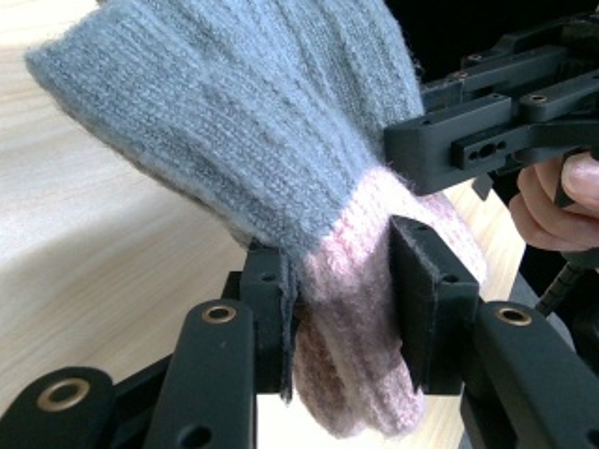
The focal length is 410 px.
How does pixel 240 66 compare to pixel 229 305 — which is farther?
pixel 240 66

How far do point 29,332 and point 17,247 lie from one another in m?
0.036

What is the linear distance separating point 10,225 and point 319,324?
0.154m

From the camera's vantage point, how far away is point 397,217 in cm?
9.9

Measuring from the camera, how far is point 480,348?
6.5 cm

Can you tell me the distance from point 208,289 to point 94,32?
15.8cm

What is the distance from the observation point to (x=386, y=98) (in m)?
0.128

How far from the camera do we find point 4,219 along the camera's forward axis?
0.174 metres

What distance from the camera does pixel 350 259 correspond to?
0.090 m

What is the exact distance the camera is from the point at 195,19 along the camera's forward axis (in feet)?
0.289

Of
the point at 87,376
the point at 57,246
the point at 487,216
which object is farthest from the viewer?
the point at 487,216

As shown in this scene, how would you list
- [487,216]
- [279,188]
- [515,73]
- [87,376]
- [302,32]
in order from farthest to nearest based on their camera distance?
[487,216] > [515,73] > [302,32] > [279,188] > [87,376]

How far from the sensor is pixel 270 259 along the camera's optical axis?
0.084 metres

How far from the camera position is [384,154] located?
0.130 meters

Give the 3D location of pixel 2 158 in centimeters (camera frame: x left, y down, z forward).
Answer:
(13.4, -3.0, 18.3)

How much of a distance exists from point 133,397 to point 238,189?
0.043 metres

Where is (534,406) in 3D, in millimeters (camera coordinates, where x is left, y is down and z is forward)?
(-28, 22, 48)

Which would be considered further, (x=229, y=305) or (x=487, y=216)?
(x=487, y=216)

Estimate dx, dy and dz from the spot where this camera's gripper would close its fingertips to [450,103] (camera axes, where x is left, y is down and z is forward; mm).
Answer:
(-44, -52, 35)

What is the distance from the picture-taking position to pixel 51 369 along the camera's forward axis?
0.162 metres

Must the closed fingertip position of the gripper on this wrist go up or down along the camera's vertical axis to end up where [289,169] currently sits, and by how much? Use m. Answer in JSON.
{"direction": "up", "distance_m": 0.019}

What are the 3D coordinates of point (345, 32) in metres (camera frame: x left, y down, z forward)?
(-0.014, -0.058, 0.121)

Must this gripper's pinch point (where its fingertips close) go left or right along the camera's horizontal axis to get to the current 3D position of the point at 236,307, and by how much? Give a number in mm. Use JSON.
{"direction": "left", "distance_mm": 22}

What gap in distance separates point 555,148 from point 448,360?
9.0 centimetres

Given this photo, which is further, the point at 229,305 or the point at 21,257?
the point at 21,257

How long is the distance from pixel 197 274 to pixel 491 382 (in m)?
0.171

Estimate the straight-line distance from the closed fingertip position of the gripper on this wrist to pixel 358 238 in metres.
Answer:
0.022
